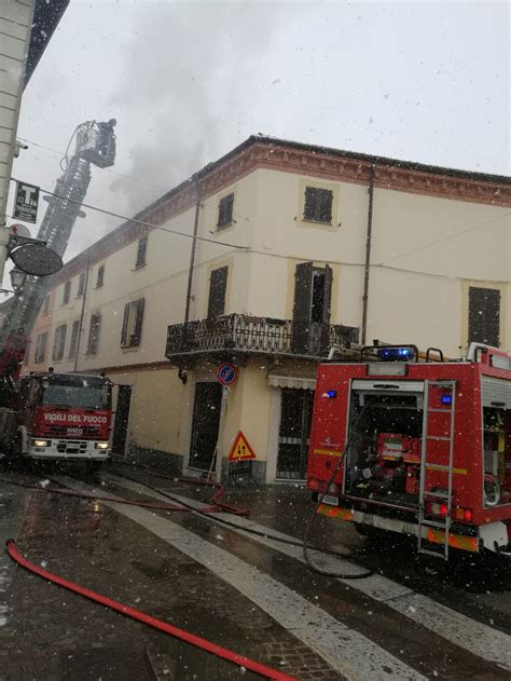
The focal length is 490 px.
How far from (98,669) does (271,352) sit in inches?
414

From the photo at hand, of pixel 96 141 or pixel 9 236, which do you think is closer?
pixel 9 236

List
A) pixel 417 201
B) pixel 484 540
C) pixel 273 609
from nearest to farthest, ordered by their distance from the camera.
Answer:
pixel 273 609 → pixel 484 540 → pixel 417 201

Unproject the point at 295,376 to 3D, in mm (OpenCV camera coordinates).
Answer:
(1185, 1043, 14375)

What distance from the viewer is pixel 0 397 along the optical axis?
15086 millimetres

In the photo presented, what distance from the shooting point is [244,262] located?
1496 centimetres

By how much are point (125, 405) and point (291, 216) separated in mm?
11125

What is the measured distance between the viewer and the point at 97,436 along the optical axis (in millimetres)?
13227

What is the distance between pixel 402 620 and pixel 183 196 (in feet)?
54.5

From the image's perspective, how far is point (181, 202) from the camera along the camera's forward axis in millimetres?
18781

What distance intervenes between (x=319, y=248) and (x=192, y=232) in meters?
5.09

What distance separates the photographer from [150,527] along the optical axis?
25.8 ft

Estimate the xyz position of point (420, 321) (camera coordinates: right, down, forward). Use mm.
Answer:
(5222, -612, 15477)

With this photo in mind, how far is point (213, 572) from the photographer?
18.9 ft

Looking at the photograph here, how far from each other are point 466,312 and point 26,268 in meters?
13.1

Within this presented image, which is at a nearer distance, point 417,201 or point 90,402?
point 90,402

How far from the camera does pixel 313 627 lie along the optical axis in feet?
14.4

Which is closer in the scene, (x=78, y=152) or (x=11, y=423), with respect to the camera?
(x=11, y=423)

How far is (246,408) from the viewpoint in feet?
46.3

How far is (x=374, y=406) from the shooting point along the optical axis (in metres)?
7.61

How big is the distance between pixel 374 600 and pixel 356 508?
5.51 feet

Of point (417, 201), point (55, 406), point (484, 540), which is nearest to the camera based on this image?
point (484, 540)

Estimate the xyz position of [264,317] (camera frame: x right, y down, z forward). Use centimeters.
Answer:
(26, -65, 1409)
